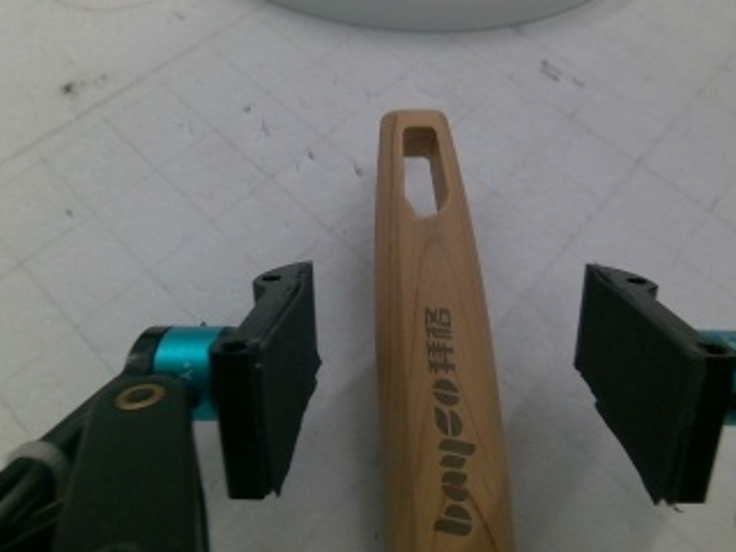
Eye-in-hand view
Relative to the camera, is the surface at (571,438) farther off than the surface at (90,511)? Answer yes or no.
yes
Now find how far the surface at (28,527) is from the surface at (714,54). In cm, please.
That's roughly 21.4 cm.
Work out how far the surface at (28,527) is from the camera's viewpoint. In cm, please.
6.3 cm or so.
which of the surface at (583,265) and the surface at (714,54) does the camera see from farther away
The surface at (714,54) is the farther one.
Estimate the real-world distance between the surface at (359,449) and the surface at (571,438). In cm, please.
4.7 cm
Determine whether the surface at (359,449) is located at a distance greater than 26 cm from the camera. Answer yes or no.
no
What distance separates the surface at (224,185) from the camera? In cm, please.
The camera is 13.7 cm from the surface at (224,185).
